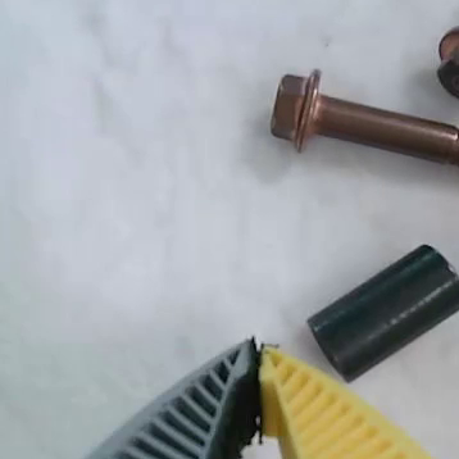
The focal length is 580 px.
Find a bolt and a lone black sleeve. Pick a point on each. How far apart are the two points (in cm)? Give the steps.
Bolt: pixel (401, 130), depth ≈ 14.7 cm
Lone black sleeve: pixel (386, 313), depth ≈ 14.1 cm
Difference across the image ≈ 4.6 cm
Depth difference = 14.7 - 14.1 = 0.6 cm
Straight-line distance = √(difference across the image² + depth difference²) = √(4.6² + 0.6²) = 4.6 cm
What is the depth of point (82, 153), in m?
0.163
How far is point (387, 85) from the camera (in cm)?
16.0
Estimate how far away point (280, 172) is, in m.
0.159
